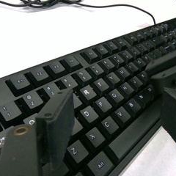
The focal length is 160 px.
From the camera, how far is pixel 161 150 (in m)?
0.164

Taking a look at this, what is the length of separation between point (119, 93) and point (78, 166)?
0.083 metres

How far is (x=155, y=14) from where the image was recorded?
14.19 inches

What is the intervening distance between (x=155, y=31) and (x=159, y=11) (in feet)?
0.508

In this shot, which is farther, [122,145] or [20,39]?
[20,39]

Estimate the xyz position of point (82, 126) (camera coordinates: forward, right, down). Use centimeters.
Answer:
(13.9, -0.4, 3.3)

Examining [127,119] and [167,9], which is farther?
[167,9]

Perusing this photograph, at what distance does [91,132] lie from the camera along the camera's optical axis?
13.8 centimetres

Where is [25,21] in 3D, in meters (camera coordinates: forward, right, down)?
(0.235, -0.088, -0.094)

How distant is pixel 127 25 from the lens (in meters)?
0.302

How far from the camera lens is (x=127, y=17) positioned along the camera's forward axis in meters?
0.323

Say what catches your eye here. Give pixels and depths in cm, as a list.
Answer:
- black keyboard (107,58): 20.0 cm

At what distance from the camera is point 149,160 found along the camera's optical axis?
15.5 cm

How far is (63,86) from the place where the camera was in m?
0.159

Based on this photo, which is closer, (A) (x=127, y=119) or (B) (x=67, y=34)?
(A) (x=127, y=119)

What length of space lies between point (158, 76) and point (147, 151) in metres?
0.078

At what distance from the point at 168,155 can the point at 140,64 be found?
0.379 ft

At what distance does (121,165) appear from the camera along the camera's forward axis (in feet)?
0.433
